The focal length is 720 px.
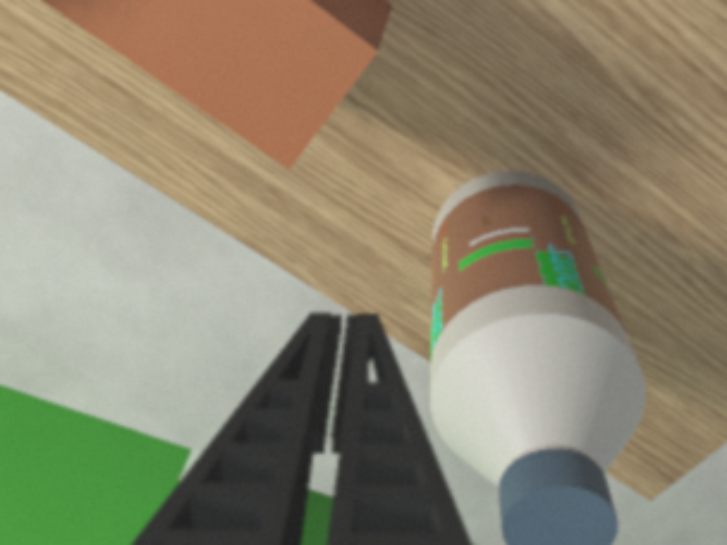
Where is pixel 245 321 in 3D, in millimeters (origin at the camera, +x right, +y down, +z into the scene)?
(-58, 23, 364)

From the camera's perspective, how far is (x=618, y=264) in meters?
0.328

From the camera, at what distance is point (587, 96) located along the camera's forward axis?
0.289 metres

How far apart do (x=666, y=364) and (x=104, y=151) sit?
0.285 m

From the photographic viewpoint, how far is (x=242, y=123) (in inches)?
8.96

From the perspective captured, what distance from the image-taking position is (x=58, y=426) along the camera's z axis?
2.321ft

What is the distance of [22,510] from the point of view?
0.632m

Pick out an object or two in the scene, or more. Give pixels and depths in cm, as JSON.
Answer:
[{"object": "bottle", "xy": [532, 364], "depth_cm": 21.0}]

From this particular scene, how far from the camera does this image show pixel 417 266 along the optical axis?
1.110ft

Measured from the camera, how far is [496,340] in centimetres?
21.6

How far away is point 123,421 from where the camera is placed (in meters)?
0.406

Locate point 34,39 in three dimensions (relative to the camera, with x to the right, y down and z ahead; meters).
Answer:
(-0.137, -0.098, 0.299)
